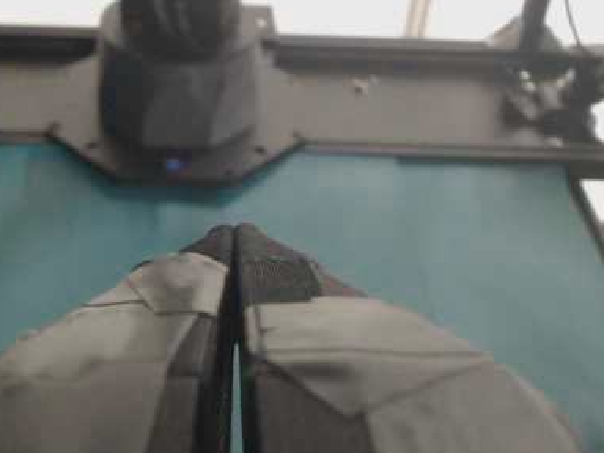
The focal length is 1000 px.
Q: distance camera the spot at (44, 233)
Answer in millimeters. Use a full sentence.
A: The spot at (44, 233) appears at a camera distance of 696 mm.
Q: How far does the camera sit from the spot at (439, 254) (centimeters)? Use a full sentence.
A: The depth of the spot at (439, 254) is 71.8 cm.
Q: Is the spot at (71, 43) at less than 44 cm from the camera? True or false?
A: false
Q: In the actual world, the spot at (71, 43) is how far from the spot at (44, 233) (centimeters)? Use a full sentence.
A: The 3D distance between the spot at (71, 43) and the spot at (44, 233) comes to 27.4 cm.
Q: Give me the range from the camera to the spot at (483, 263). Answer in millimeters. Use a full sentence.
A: The spot at (483, 263) has a depth from the camera of 715 mm.
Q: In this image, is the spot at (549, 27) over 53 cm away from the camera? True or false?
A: true
